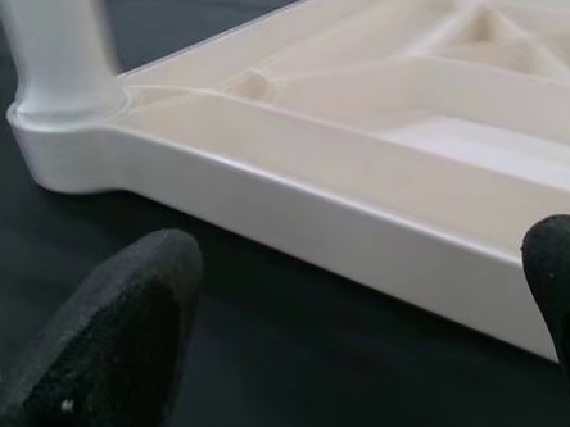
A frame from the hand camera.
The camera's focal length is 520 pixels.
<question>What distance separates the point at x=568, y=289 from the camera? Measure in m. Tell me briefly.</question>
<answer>Its depth is about 0.082m.</answer>
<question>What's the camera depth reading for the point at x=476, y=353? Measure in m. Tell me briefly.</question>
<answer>It's 0.177m away.</answer>
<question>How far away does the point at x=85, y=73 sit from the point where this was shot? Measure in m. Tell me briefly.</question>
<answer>Looks like 0.247m.</answer>
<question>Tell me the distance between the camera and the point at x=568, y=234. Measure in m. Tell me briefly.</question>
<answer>Depth: 0.084m.</answer>
